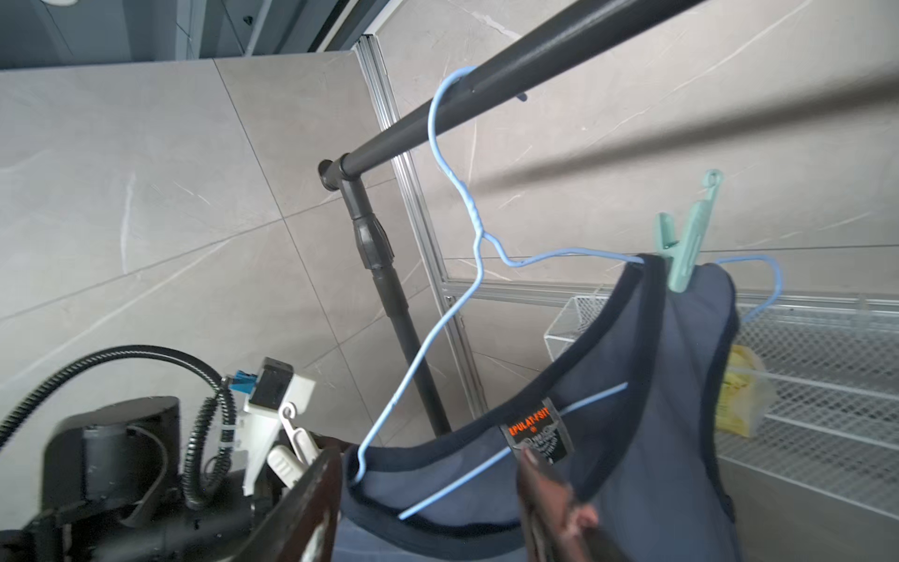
Compared with the white clothespin seen at [291, 448], the mint clothespin seen at [689, 244] sits to the right in the photo.
Toward the white clothespin seen at [291, 448], the mint clothespin seen at [689, 244] must move in the image in this vertical direction: down.
